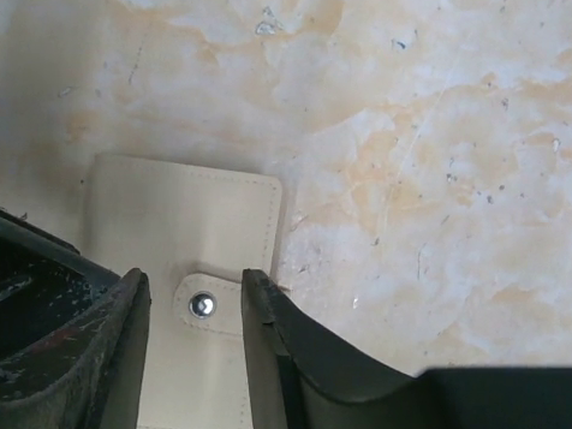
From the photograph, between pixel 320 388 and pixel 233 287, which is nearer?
pixel 320 388

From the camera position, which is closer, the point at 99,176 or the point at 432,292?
the point at 99,176

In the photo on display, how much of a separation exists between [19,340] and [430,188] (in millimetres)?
175

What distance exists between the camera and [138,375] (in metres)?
0.117

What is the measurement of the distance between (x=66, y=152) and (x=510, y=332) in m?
0.207

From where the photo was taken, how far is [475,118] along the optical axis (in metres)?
0.239

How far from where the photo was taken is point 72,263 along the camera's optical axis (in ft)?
0.473

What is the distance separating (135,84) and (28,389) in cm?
16.2

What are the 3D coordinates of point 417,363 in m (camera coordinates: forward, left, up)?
(0.237, -0.056, -0.065)

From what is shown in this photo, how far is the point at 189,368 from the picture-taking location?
0.214m

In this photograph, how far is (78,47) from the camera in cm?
19.8

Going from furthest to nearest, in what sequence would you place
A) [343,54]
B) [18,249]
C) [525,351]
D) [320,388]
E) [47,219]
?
[525,351]
[343,54]
[47,219]
[18,249]
[320,388]

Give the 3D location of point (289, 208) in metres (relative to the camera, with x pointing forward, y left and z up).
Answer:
(0.221, 0.000, 0.003)

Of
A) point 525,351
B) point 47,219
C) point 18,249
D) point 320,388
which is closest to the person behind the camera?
point 320,388

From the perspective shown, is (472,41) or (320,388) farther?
(472,41)

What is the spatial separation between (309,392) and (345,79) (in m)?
0.177

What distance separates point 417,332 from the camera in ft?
0.776

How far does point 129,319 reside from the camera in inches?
4.11

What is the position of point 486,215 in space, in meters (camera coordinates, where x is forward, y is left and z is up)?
(0.242, -0.086, 0.000)

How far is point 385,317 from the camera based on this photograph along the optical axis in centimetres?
23.3

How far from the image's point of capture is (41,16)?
19.4cm

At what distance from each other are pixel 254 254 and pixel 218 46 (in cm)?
8.7

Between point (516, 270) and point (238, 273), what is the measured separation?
124 mm
